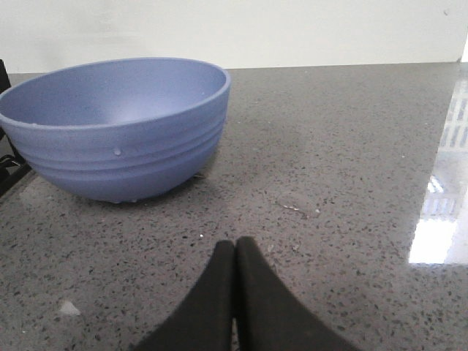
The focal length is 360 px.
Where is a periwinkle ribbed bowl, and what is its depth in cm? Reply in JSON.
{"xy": [118, 129], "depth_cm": 17.9}
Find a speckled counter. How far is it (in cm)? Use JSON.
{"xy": [336, 146], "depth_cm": 31.2}
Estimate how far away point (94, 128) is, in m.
0.18
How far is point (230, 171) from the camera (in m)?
0.28
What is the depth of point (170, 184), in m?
0.23
